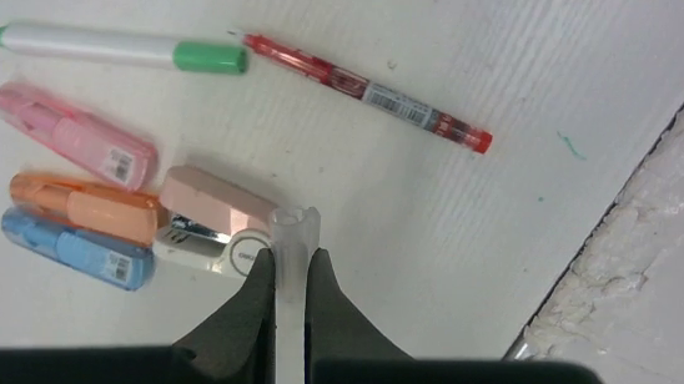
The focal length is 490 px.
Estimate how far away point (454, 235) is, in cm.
23.0
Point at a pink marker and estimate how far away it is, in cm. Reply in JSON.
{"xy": [96, 146], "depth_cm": 23.3}
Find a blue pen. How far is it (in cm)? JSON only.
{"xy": [110, 259], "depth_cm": 25.2}
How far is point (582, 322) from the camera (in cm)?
22.7
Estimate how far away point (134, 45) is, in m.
0.221
